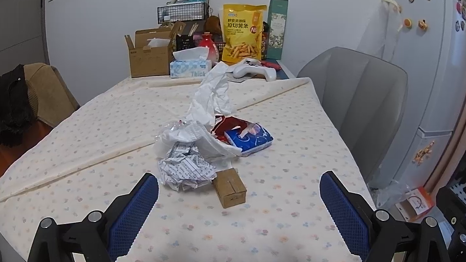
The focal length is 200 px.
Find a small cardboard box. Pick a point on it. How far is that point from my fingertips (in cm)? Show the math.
Where the fingertips would meet: at (237, 170), depth ≈ 13.1 cm
Small cardboard box: at (230, 192), depth ≈ 23.6 cm
Ahead = object depth - fingertip depth = 23.6 - 13.1 = 10.5 cm
Right of the fingertips ≈ -0.9 cm
Down from the fingertips ≈ 5.7 cm
Straight-line distance = sqrt(ahead^2 + right^2 + down^2) = sqrt(10.5^2 + (-0.9)^2 + 5.7^2) = 12.0 cm
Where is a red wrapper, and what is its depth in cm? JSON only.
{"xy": [227, 126], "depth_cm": 35.4}
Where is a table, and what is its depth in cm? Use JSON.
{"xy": [238, 252], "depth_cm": 18.7}
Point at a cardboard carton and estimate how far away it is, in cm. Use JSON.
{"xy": [150, 55], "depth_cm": 67.3}
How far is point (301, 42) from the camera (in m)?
1.09
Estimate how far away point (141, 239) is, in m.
0.19
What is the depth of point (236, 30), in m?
0.87
